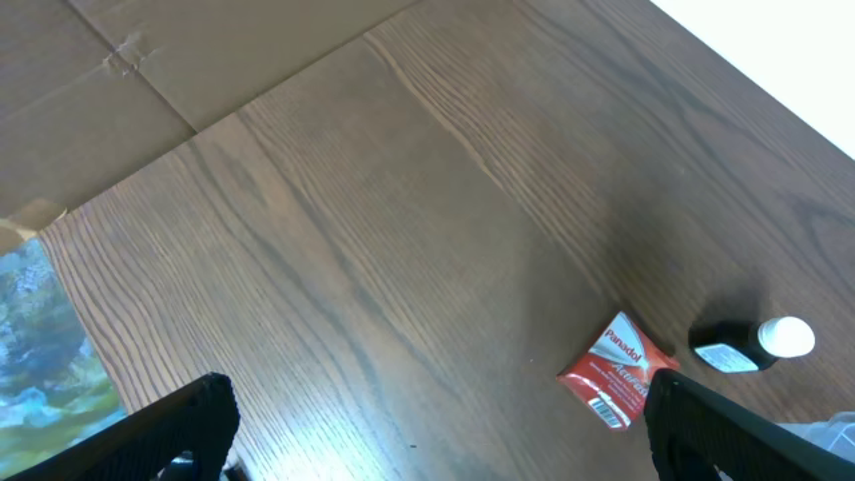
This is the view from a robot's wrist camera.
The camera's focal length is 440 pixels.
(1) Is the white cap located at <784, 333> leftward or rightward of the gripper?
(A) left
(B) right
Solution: B
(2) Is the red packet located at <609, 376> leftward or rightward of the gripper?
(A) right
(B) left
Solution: A
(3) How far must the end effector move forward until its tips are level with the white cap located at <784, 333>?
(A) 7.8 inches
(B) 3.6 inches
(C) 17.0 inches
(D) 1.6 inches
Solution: A
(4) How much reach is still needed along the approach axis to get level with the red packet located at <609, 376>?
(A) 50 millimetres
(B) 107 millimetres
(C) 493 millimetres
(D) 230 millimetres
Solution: D
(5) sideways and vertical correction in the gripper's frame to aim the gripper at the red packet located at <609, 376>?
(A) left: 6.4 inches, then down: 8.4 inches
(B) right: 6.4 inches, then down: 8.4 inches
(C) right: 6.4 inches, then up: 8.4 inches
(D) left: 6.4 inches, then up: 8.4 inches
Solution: B
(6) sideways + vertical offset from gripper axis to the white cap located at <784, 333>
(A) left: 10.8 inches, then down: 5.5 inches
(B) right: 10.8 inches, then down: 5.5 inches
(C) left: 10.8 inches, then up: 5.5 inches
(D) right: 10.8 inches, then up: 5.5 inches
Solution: B
